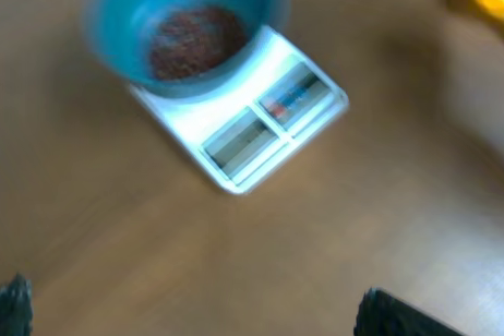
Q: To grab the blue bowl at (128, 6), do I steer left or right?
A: Left.
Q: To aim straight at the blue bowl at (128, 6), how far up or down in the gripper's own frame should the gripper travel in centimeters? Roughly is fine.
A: Up by 7 cm.
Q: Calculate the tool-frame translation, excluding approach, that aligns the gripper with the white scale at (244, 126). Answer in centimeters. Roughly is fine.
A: Right by 4 cm and down by 3 cm.
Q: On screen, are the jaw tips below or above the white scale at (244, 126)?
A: Below.
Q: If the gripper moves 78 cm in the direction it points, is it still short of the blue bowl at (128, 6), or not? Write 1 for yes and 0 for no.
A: 0
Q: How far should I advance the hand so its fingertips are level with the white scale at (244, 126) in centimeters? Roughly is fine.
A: About 26 cm.
